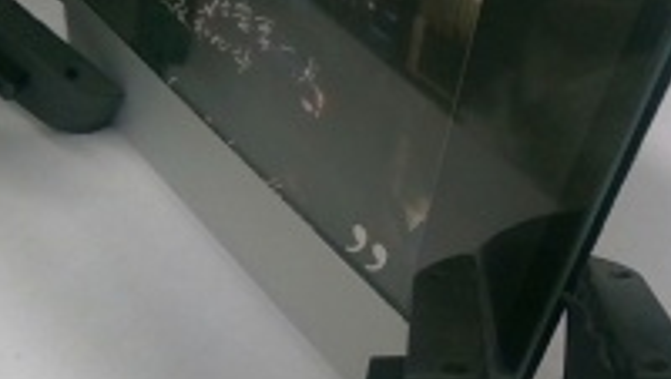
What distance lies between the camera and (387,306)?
4.58 inches

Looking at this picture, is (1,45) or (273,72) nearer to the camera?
(273,72)

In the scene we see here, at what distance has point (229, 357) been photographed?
153mm

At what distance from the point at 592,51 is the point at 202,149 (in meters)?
0.112

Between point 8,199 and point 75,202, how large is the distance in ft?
0.051

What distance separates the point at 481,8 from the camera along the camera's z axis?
8.3cm

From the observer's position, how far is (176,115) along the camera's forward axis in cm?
17.7

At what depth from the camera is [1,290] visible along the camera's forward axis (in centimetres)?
16.9

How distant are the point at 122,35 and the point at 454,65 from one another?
11.9cm

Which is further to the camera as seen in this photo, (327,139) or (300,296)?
(300,296)

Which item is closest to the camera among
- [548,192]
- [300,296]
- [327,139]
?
[548,192]

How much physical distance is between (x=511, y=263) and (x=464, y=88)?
2.2cm

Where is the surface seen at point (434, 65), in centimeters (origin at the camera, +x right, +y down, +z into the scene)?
(1.2, -1.5, 9.0)

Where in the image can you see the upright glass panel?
(424,48)

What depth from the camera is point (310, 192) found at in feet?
0.425

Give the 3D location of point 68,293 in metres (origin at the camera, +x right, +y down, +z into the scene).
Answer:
(-0.056, 0.023, 0.167)

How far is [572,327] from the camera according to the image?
88 millimetres

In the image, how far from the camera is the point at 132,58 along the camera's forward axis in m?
0.186
